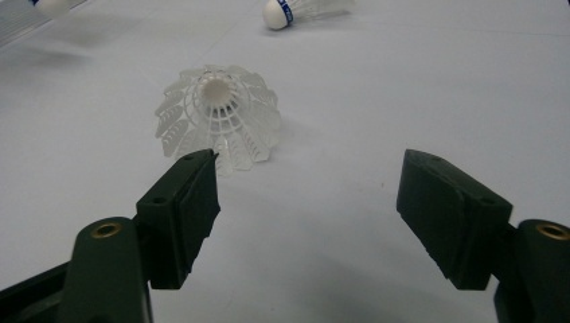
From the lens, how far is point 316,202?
0.147 m

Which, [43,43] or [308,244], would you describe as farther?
[43,43]

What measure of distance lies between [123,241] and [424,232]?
7.9 centimetres

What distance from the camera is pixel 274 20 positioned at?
26.1 cm

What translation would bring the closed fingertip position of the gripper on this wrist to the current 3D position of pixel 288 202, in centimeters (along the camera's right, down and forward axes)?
(-0.7, 1.4, 3.7)

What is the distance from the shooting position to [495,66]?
0.203 m

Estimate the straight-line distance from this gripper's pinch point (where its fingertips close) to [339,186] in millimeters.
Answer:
45

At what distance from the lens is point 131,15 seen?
1.111ft

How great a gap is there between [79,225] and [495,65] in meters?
0.281

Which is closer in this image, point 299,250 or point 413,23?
point 299,250

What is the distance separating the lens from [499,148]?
0.512ft

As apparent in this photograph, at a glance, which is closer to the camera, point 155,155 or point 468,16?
point 155,155

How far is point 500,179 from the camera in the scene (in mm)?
143

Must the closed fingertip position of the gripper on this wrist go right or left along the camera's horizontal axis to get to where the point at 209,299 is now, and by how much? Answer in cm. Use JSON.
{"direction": "left", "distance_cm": 4.1}

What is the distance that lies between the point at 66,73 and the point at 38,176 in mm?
131

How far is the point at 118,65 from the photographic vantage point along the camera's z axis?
0.265 metres

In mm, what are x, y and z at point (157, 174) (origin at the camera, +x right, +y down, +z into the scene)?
(-75, 8, 173)

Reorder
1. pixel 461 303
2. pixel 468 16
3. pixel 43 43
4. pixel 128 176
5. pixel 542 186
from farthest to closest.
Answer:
1. pixel 43 43
2. pixel 468 16
3. pixel 128 176
4. pixel 542 186
5. pixel 461 303

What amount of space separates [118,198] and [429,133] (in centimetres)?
18.1

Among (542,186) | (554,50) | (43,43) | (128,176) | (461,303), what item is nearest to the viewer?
(461,303)

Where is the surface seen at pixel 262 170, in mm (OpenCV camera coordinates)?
(-12, 5, 166)

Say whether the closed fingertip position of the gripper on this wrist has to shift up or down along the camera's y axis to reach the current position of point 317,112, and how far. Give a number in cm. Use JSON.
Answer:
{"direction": "up", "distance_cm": 3.9}

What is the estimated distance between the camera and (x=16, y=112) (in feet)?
0.771

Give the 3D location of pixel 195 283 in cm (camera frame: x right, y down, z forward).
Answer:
(-3.9, 5.4, 12.9)

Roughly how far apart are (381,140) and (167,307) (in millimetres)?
137

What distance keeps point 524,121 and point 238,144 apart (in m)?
0.165

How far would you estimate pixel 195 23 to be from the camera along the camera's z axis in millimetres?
304
